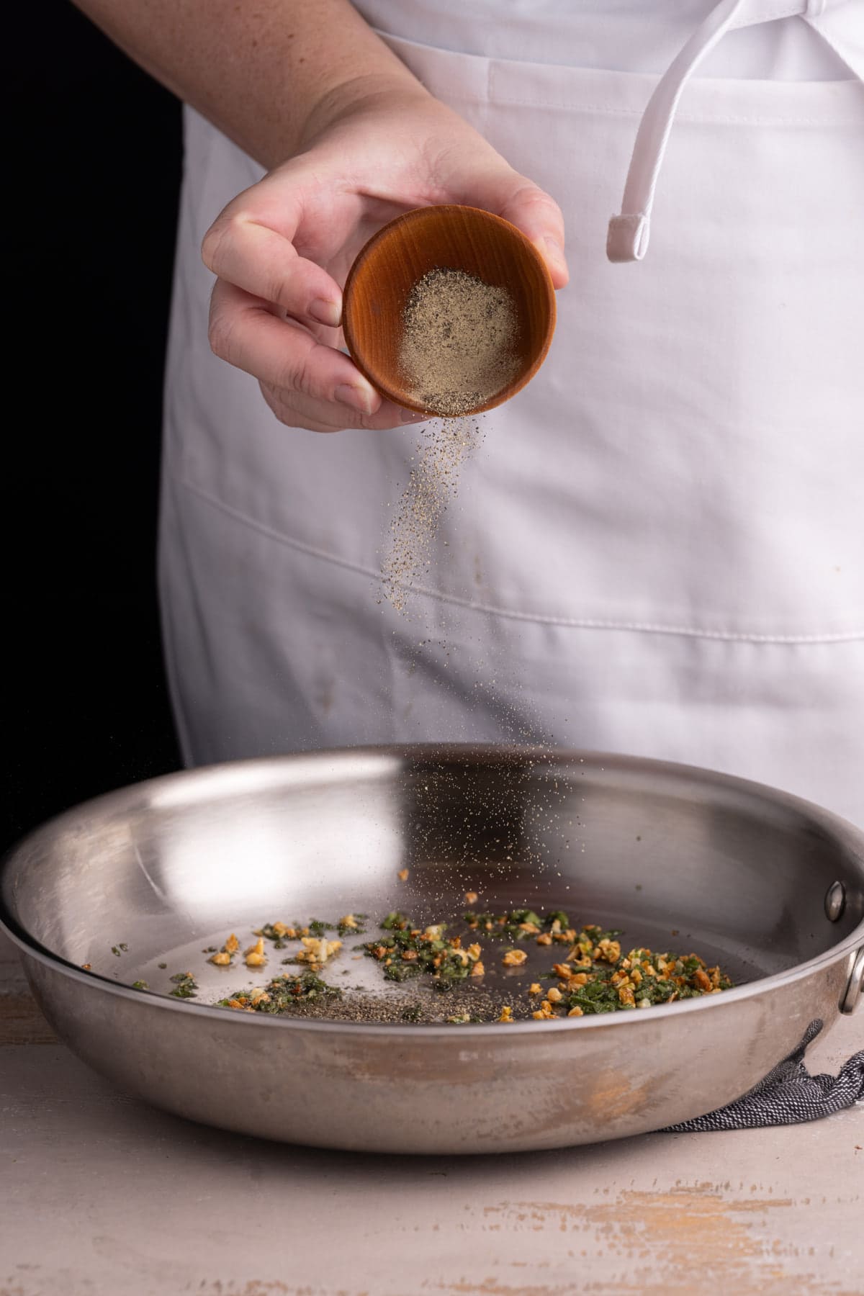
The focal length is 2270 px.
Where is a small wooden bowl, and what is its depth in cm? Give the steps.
Position in the image: (451, 252)
Opposite edges: (342, 311), (547, 270)
Size in the image = √((547 − 342)² + (311 − 270)²) = 209 px
Physical size ≈ 7.5 cm
Depth = focal length × physical size / size in the image = 2270 × 7.5 / 209 = 81.5 cm
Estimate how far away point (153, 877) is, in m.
0.868
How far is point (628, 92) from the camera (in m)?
0.880
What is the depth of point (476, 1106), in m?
0.673
